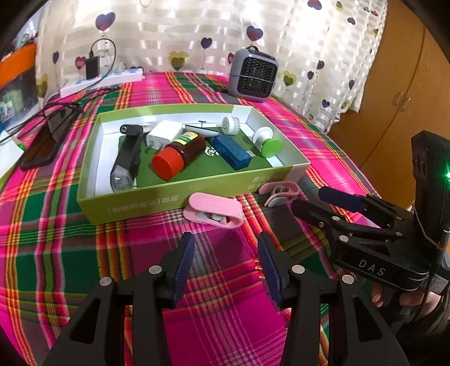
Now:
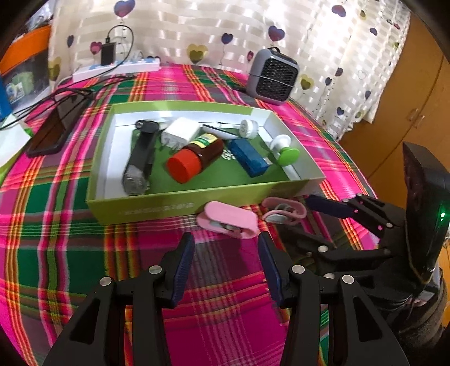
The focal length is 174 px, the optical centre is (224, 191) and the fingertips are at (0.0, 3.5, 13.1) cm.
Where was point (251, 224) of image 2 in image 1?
[237, 212]
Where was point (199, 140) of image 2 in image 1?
[181, 138]
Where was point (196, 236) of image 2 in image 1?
[183, 229]
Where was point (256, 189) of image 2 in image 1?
[238, 177]
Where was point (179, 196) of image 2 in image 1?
[163, 189]
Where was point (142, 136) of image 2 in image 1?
[128, 139]
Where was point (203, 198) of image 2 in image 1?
[187, 190]
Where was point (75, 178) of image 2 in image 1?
[67, 185]
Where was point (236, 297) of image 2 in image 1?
[228, 287]
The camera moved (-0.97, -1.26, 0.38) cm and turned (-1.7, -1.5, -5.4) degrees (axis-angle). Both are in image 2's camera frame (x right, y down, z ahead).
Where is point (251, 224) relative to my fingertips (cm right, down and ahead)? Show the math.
In image 1: (237, 212)
Lens distortion: small
Without the rotation = (237, 212) rotated by (1.7, 1.5, 5.4) degrees = (240, 208)
Parallax in y = 208 − 224 = -16 px
Pixels from centre = 208 − 191 = 17 px
Depth = (focal length × move down − pixels from centre × move ahead) / parallax = (174 × (-1.26) − 17 × 0.38) / (-16) = (-219.24 − 6.46) / (-16) = -225.7 / (-16) = 14.1 cm
Right of the camera = (x − centre x) × depth / focal length = (251 − 224) × 14.1 / 174 = 2.2 cm
Down from the camera = (y − centre y) × depth / focal length = (224 − 191) × 14.1 / 174 = 2.7 cm
From the fingertips = (right, down, depth) − fingertips = (2.2, 2.7, 14.1) − (0.0, 3.5, 13.1) = (2.2, -0.8, 1.0) cm
Is that point where the fingertips would close? maybe
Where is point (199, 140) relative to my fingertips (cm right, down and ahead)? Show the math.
In image 1: (181, 138)
Lens distortion: too large to triangulate
Depth ≈ 15.9 cm
Right of the camera ≈ -2.4 cm
Down from the camera ≈ -4.8 cm
From the fingertips = (right, down, depth) − fingertips = (-2.4, -4.8, 15.9) − (0.0, 3.5, 13.1) = (-2.4, -8.3, 2.8) cm
Is that point where the fingertips would close? no
